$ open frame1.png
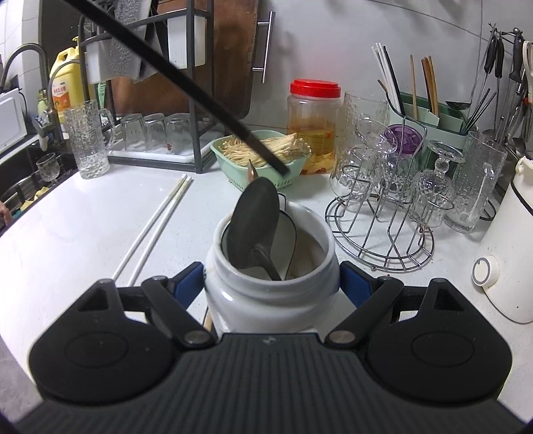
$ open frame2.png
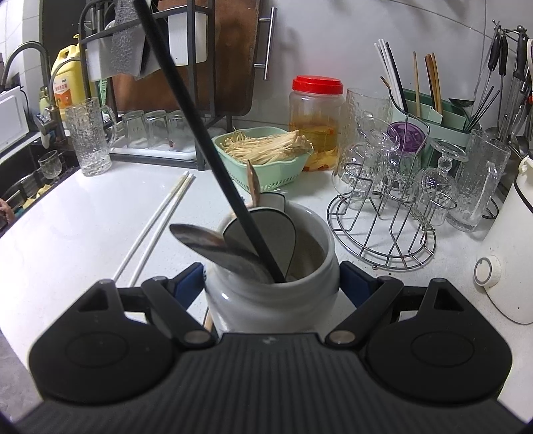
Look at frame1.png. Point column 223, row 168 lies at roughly 38.3 centimetres from the camera.
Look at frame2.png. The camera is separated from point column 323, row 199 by 37.5 centimetres.
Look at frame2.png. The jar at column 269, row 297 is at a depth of 9.6 centimetres.
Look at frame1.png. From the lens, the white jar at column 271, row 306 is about 9.8 centimetres away.
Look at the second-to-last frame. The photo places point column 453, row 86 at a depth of 35.4 centimetres.
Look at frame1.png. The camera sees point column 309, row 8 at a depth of 36.0 centimetres.
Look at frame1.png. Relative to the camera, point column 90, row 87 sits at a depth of 38.6 centimetres.
